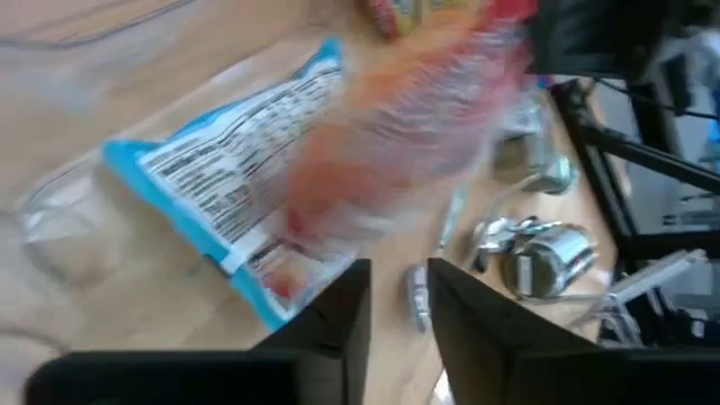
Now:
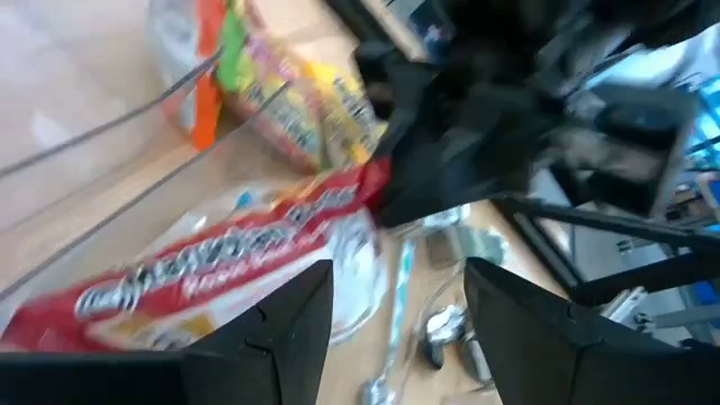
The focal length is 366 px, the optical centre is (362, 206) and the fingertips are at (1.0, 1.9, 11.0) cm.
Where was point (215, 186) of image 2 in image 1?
[295, 28]
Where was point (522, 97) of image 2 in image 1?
out of view
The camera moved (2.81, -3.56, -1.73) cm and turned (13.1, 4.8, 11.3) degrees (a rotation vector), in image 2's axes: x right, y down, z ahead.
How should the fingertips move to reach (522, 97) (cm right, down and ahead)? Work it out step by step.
In image 1: out of view, so can't triangulate
Depth ≈ 15.2 cm
Right of the camera = (x − centre x) × depth / focal length = (522 − 362) × 15.2 / 366 = 6.6 cm
Down from the camera = (y − centre y) × depth / focal length = (97 − 206) × 15.2 / 366 = -4.5 cm
Offset = (right, down, depth) − fingertips = (6.6, -4.5, 15.2) − (1.0, 1.9, 11.0) = (5.6, -6.4, 4.2) cm
Would closing now pinch that exact spot? no
